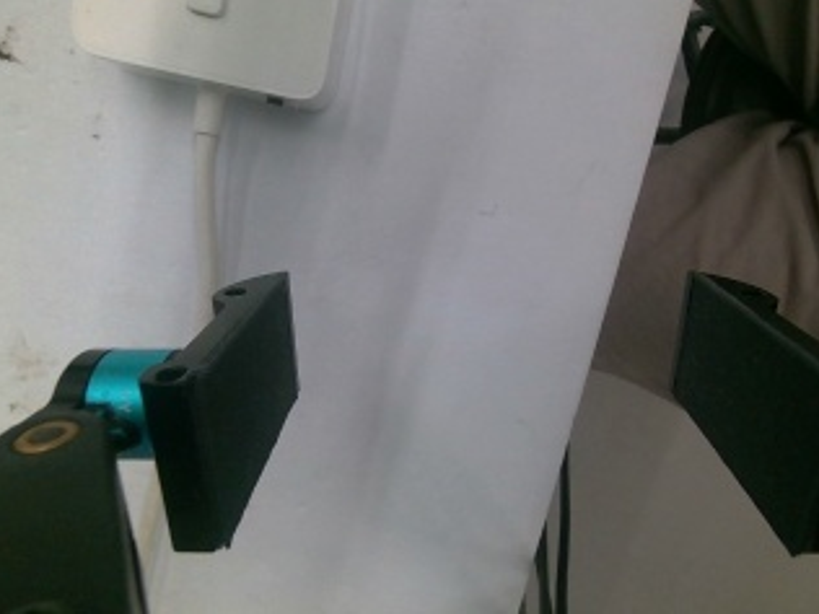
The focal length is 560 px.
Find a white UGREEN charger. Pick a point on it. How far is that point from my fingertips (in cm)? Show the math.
Where the fingertips would meet: pixel (486, 335), depth: about 11.2 cm
White UGREEN charger: pixel (255, 42), depth: about 18.9 cm
Ahead = object depth - fingertip depth = 18.9 - 11.2 = 7.7 cm
Right of the fingertips: about -7.1 cm
Down from the fingertips: about -9.4 cm
Straight-line distance = sqrt(ahead^2 + right^2 + down^2) = sqrt(7.7^2 + (-7.1)^2 + (-9.4)^2) = 14.1 cm
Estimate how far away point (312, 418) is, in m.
0.25
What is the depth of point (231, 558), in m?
0.26
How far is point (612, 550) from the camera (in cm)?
107.0
